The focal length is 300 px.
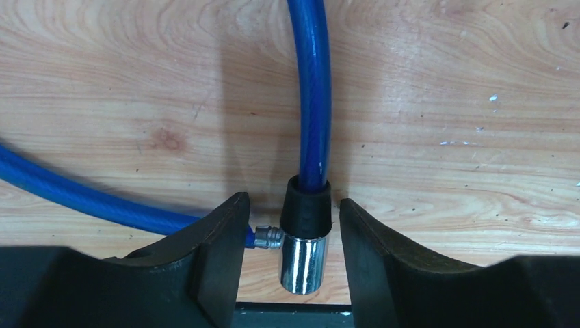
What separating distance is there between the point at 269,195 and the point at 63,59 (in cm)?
10.4

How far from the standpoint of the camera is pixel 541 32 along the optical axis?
110 millimetres

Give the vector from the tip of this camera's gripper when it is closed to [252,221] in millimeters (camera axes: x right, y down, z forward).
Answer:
(-22, 11, 9)

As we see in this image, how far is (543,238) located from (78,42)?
0.243 m

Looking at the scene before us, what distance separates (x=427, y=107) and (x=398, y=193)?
45 millimetres

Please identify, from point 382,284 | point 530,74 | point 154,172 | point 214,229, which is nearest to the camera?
point 382,284

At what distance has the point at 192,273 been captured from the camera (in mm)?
69

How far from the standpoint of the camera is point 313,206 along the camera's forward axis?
0.126m

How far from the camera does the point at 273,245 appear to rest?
14.6 cm

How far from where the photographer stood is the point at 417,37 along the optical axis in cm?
11.2

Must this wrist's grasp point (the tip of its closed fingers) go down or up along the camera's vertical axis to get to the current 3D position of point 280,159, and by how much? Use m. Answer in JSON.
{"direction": "up", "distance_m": 0.022}

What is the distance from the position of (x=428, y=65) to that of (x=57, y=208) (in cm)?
19.5

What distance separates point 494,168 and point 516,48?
2.14 inches

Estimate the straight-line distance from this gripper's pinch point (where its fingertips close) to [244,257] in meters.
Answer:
0.051

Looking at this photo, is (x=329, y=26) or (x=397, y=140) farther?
(x=397, y=140)

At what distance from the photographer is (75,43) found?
4.52 inches

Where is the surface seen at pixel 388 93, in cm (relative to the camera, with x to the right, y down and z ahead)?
(3.9, -3.1, 12.3)

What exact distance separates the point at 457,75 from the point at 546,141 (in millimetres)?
56

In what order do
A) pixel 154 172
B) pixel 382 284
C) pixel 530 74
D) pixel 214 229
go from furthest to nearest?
pixel 154 172
pixel 530 74
pixel 214 229
pixel 382 284

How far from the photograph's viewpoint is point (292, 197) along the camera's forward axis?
127mm

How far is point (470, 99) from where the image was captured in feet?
0.404

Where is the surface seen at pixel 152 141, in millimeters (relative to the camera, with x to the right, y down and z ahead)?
(-66, -12, 136)

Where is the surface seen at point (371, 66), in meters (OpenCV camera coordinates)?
(0.030, -0.040, 0.118)

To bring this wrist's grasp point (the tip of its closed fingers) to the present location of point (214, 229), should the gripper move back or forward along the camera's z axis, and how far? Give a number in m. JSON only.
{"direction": "back", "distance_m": 0.052}

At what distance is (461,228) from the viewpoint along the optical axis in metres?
0.158

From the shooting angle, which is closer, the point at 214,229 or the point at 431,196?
the point at 214,229

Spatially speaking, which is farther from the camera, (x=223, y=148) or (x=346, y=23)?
(x=223, y=148)
